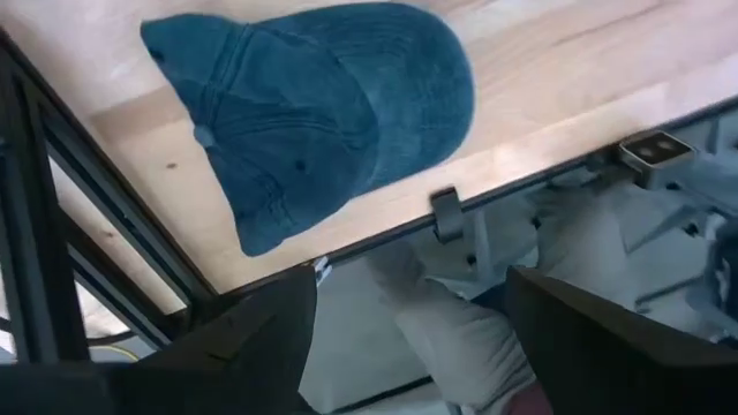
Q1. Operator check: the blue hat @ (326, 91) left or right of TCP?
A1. Left, as far as I can tell.

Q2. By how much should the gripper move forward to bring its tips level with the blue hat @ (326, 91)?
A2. 14.3 cm more.

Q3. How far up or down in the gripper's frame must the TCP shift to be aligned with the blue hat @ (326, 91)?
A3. It's 4.6 cm up.

